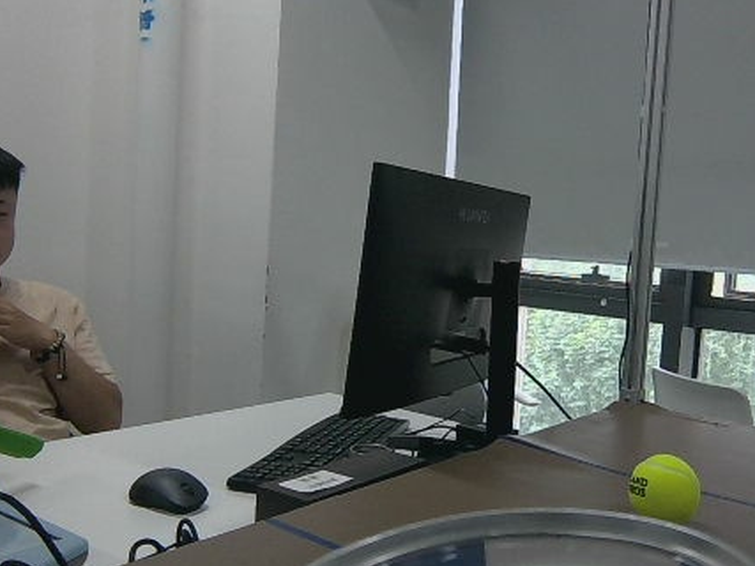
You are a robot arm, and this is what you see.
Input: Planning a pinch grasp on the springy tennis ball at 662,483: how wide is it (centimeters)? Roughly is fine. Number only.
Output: 7
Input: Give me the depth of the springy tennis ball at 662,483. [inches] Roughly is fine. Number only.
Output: 31
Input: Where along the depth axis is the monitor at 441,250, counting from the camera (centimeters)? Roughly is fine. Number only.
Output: 114
